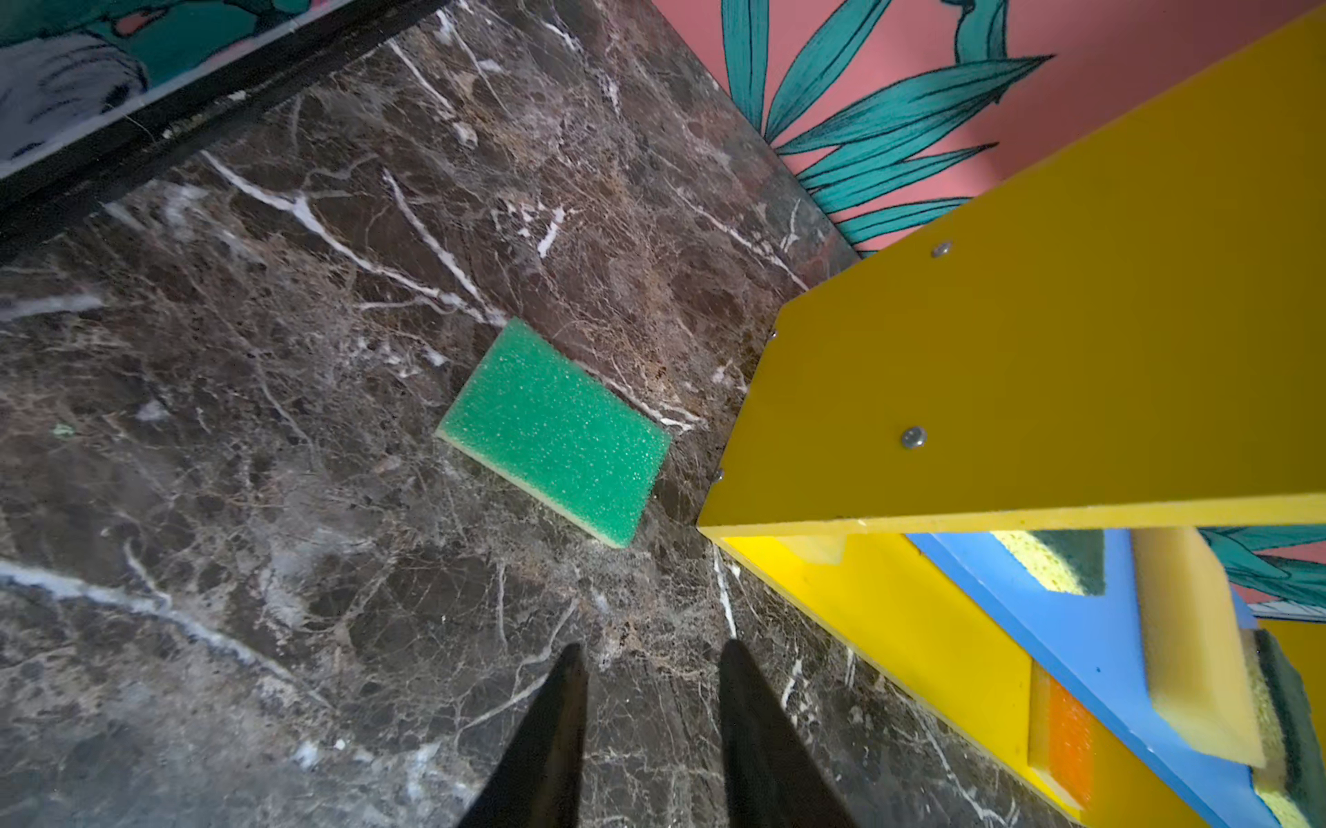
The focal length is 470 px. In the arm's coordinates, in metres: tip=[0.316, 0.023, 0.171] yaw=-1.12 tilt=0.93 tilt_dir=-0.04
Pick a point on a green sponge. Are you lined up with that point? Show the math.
Green sponge: pixel (536, 421)
Spot straight below the gripper: (463, 610)
Gap right in the image ~ 0.022 m
Gap up in the image ~ 0.086 m
Image right, in the arm's axes = (cos(yaw), sin(yaw)) = (cos(-1.12), sin(-1.12)) = (0.436, -0.900)
Image up, in the arm's axes = (-sin(yaw), cos(yaw)) = (0.900, 0.436)
Move = gap right * image right + gap up * image up = 0.022 * (0.436, -0.900) + 0.086 * (0.900, 0.436) = (0.087, 0.018) m
New position = tip + move = (0.316, 0.023) + (0.087, 0.018) = (0.403, 0.041) m
Distance to move = sqrt(0.087**2 + 0.018**2) = 0.089 m
Lined up (within 0.02 m)? 0.089 >= 0.02, so no
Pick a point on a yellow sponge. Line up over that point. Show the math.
Yellow sponge: pixel (1199, 688)
Spot straight below the gripper: (463, 610)
Gap right in the image ~ 0.341 m
Gap up in the image ~ -0.043 m
Image right, in the arm's axes = (cos(yaw), sin(yaw)) = (cos(-1.12), sin(-1.12)) = (0.436, -0.900)
Image up, in the arm's axes = (-sin(yaw), cos(yaw)) = (0.900, 0.436)
Move = gap right * image right + gap up * image up = 0.341 * (0.436, -0.900) + (-0.043) * (0.900, 0.436) = (0.110, -0.326) m
New position = tip + move = (0.316, 0.023) + (0.110, -0.326) = (0.426, -0.303) m
Distance to move = sqrt(0.110**2 + (-0.326)**2) = 0.344 m
Already lined up (within 0.02 m)? 0.344 >= 0.02, so no
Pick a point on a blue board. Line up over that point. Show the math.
Blue board: pixel (1079, 633)
Spot straight below the gripper: (463, 610)
Gap right in the image ~ 0.268 m
Gap up in the image ~ -0.014 m
Image right, in the arm's axes = (cos(yaw), sin(yaw)) = (cos(-1.12), sin(-1.12)) = (0.436, -0.900)
Image up, in the arm's axes = (-sin(yaw), cos(yaw)) = (0.900, 0.436)
Move = gap right * image right + gap up * image up = 0.268 * (0.436, -0.900) + (-0.014) * (0.900, 0.436) = (0.104, -0.247) m
New position = tip + move = (0.316, 0.023) + (0.104, -0.247) = (0.420, -0.224) m
Distance to move = sqrt(0.104**2 + (-0.247)**2) = 0.268 m
Already lined up (within 0.02 m)? 0.268 >= 0.02, so no
